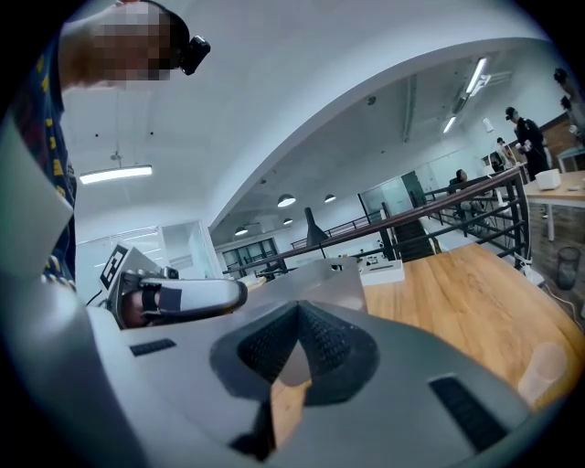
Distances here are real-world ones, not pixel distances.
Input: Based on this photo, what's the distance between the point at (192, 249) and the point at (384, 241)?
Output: 457.4 centimeters
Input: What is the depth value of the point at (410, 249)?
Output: 362.8 centimeters
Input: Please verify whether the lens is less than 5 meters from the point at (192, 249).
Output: yes
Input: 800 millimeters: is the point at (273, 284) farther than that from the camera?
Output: no
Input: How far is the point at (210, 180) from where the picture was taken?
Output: 262.4 centimeters
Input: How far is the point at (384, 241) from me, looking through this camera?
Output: 101.8 centimeters
